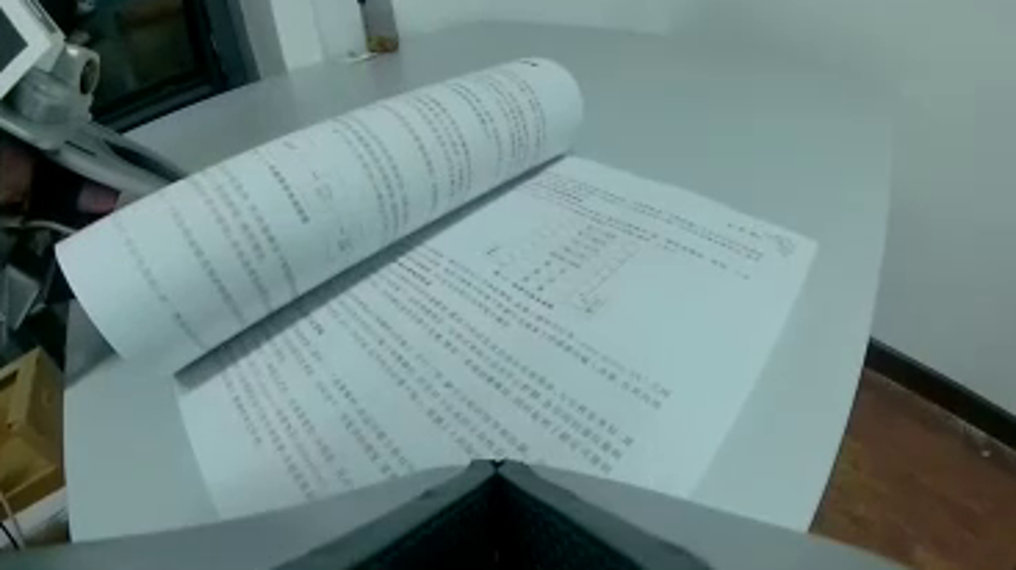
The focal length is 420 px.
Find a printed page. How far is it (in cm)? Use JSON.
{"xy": [184, 269], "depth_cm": 14.1}
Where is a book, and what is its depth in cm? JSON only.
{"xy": [405, 283], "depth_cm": 20.0}
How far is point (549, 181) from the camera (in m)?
0.269
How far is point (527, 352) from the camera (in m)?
0.161
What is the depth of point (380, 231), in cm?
20.0
